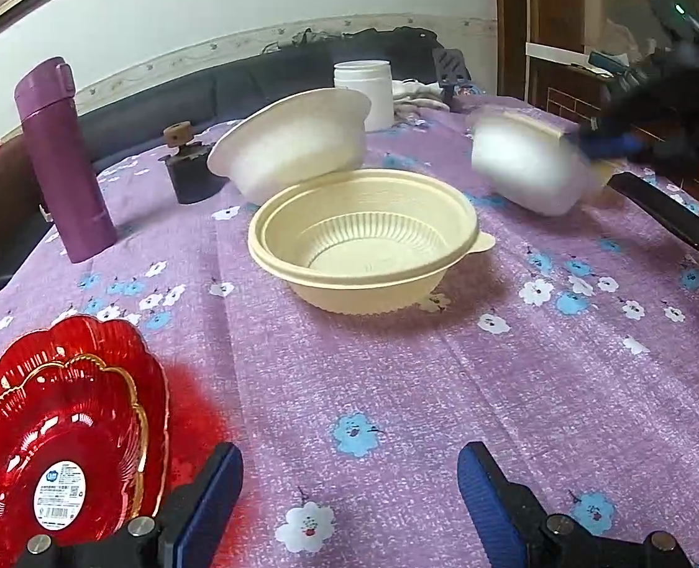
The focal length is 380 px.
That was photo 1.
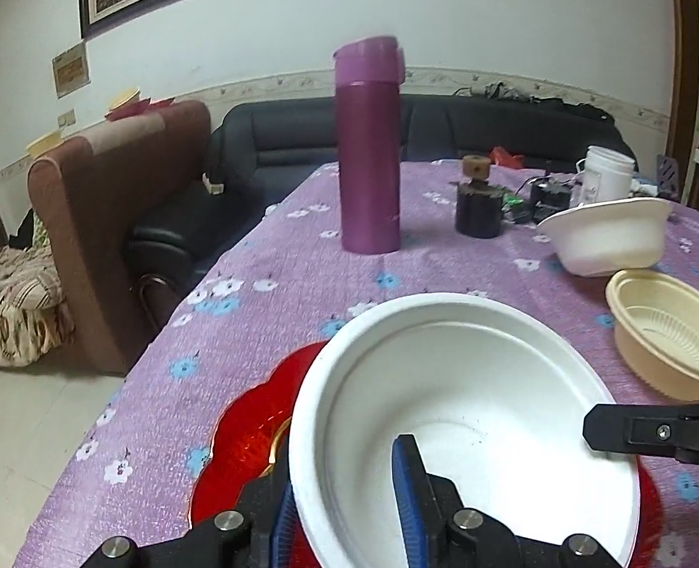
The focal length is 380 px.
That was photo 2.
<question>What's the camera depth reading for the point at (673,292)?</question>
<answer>Approximately 0.266 m.</answer>
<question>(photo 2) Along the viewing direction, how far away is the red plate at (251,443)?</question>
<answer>Approximately 0.161 m.</answer>
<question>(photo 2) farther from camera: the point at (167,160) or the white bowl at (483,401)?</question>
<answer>The point at (167,160).</answer>
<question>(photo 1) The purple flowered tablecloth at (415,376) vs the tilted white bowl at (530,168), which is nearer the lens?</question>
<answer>The purple flowered tablecloth.</answer>
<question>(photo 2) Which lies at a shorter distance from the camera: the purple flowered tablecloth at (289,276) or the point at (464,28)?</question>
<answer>The purple flowered tablecloth at (289,276).</answer>
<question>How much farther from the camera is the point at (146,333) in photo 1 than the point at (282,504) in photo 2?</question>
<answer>0.162 m.</answer>
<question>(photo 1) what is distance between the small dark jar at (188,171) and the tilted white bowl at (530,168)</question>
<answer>Approximately 0.347 m.</answer>
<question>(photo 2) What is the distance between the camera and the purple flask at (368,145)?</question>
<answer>Approximately 0.353 m.</answer>
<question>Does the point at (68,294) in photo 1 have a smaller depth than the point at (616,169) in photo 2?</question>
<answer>Yep.</answer>
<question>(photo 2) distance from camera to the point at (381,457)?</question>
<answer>Approximately 0.129 m.</answer>
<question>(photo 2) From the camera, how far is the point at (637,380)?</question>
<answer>Approximately 0.227 m.</answer>
